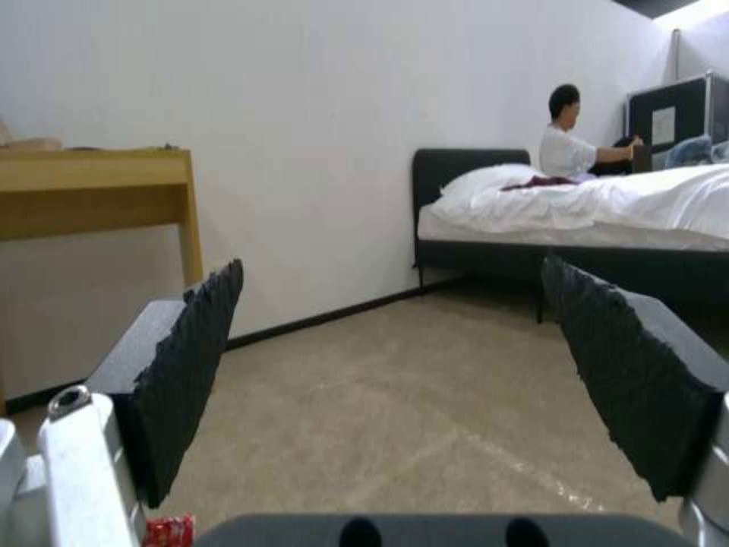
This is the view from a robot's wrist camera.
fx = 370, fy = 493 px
**Question:** Does the gap between the lens and the point at (308, 80) exceed 1.6 m?
**Answer:** Yep.

**Question:** What depth would a depth sensor at the camera report for the point at (175, 183), in metres? Roughly is fine.
**Answer:** Around 1.6 m.

**Question:** Need depth of the point at (487, 450) from the camera. Use metres. Roughly is fine.
**Answer:** Around 1.1 m.

